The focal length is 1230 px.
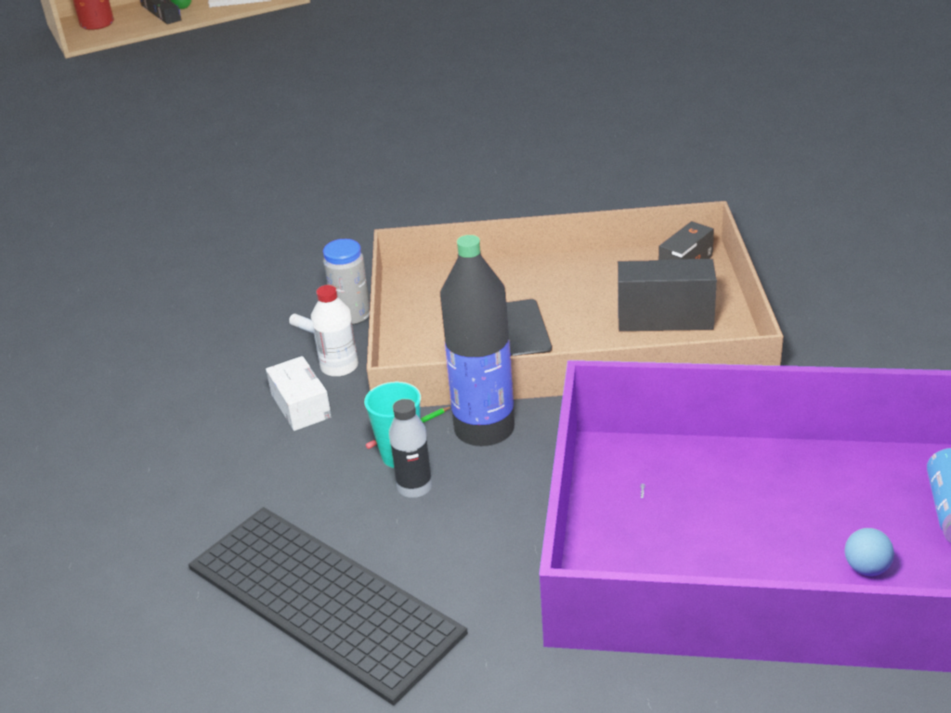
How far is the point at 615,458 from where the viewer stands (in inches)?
66.36

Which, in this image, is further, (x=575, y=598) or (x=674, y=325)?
(x=674, y=325)

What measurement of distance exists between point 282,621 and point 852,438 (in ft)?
2.627

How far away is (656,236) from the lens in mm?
2115

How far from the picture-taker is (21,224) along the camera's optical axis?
2.355m

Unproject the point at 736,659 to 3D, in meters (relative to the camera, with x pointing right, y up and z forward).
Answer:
(0.297, -0.346, 1.398)

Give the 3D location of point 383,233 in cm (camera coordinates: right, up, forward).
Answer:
(-15.8, 21.0, 209.1)

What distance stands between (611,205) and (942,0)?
4.070 feet

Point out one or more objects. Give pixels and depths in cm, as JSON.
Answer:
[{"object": "keyboard", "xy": [330, 603], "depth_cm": 148.7}]

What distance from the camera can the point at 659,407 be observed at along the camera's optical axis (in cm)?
169.0

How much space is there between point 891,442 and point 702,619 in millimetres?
471

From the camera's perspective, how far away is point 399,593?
1.493 m

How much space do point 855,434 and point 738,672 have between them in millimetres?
442

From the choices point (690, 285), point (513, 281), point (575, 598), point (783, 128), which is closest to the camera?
point (575, 598)

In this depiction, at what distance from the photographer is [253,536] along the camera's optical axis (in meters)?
1.592

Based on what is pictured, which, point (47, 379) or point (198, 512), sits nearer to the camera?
point (198, 512)

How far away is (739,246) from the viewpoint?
198.0 cm

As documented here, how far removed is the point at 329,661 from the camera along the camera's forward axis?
1431mm
